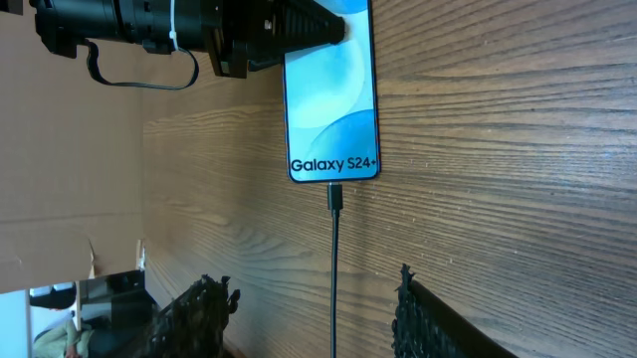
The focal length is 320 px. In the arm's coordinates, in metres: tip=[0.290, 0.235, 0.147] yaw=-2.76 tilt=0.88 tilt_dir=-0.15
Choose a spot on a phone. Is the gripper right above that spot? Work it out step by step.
Phone: pixel (328, 71)
Spot straight below the gripper: (497, 228)
Error right in the image ≈ -0.119 m
Error up in the image ≈ 0.117 m
Image right, in the arm's axes = (cos(yaw), sin(yaw)) = (cos(-2.76), sin(-2.76)) = (-0.928, -0.372)
Image up, in the arm's axes = (-sin(yaw), cos(yaw)) = (0.372, -0.928)
Move = error right * image right + error up * image up = -0.119 * (-0.928, -0.372) + 0.117 * (0.372, -0.928) = (0.154, -0.064) m
Goal = tip + move = (0.290, 0.235) + (0.154, -0.064) = (0.444, 0.171) m
Distance to move = sqrt(0.154^2 + (-0.064)^2) = 0.167 m
Lined up (within 0.02 m)? 0.167 >= 0.02, so no
